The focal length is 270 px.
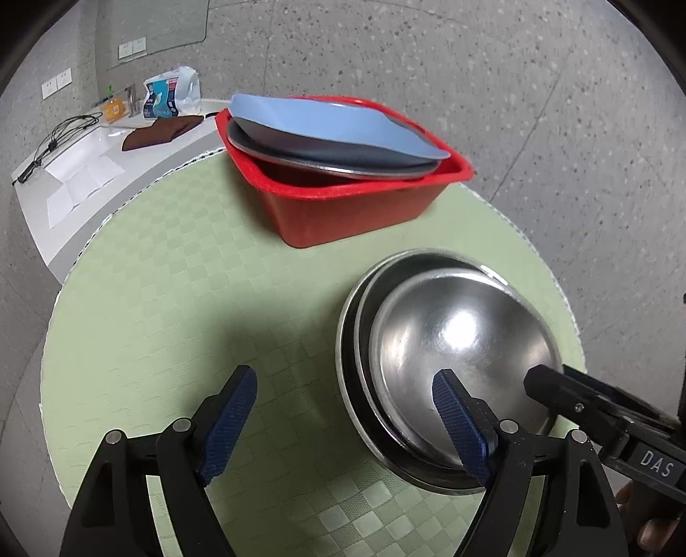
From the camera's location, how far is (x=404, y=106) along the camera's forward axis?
458 mm

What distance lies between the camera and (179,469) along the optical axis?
0.149 feet

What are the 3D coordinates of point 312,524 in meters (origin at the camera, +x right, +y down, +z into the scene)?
(-0.021, 0.170, 0.124)

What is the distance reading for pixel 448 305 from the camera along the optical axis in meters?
0.187

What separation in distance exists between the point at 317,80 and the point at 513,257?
54.1 centimetres

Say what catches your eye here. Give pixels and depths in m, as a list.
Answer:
- red tub (356, 213): 0.240 m
- round green table (178, 300): 0.200 m
- gray metal plate (317, 157): 0.173 m
- blue plate (330, 125): 0.289 m
- shiny steel bowl (464, 356): 0.187 m

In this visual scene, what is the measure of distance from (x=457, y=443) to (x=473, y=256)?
278 mm

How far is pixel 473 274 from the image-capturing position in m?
0.185

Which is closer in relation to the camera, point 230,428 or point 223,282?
point 230,428

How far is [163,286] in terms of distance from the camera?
20.3 centimetres

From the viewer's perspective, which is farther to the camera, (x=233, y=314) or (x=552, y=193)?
(x=552, y=193)

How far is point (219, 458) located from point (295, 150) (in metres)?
0.179

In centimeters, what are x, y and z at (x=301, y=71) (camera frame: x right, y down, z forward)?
(-9.3, -48.5, 47.3)

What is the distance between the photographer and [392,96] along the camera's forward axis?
45.2 centimetres

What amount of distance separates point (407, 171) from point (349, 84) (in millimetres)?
429

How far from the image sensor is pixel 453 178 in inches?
9.07

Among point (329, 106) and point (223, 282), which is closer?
point (223, 282)

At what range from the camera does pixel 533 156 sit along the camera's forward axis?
0.393 metres
